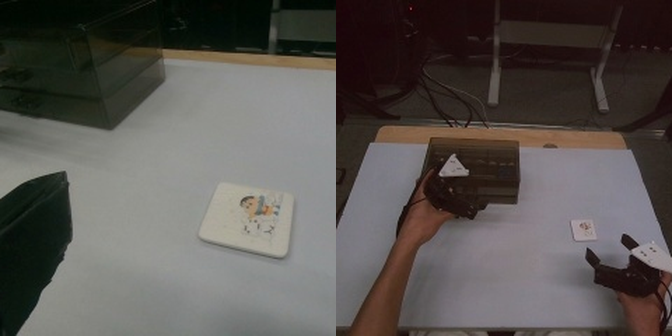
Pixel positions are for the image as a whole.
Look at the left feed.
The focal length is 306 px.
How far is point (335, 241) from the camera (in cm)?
19.7
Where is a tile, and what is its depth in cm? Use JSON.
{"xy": [247, 219], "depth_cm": 21.1}
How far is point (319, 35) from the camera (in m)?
1.62
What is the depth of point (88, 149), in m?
0.30
